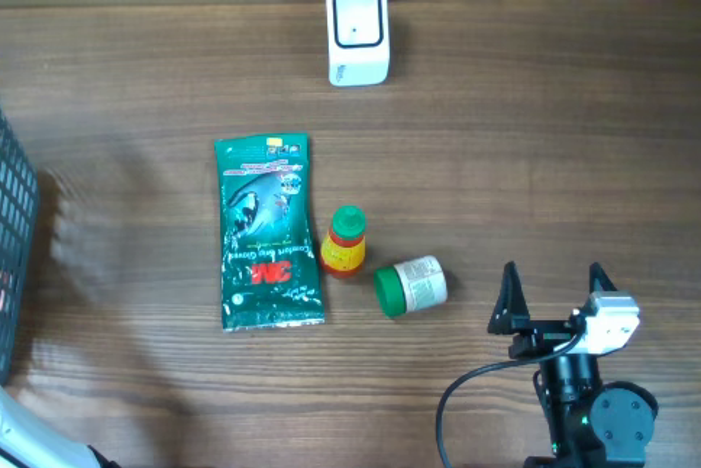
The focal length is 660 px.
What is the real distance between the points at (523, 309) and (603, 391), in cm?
12.1
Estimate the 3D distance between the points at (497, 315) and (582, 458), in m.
0.174
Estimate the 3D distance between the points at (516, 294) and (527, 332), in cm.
4.1
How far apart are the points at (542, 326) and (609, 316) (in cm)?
9.4
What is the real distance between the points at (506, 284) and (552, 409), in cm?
14.1
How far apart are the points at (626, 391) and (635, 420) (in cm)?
2.6
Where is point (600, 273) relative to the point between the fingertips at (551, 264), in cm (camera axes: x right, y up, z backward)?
4.9, -0.9, 1.3
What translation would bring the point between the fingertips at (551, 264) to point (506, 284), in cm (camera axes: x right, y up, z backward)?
-5.2, -2.2, 0.7
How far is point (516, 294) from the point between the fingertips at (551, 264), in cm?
7.5
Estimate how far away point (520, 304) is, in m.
0.688
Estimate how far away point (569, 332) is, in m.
0.676
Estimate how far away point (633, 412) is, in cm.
58.4
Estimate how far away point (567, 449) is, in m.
0.651
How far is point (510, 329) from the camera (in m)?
0.695
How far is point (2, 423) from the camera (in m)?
0.556
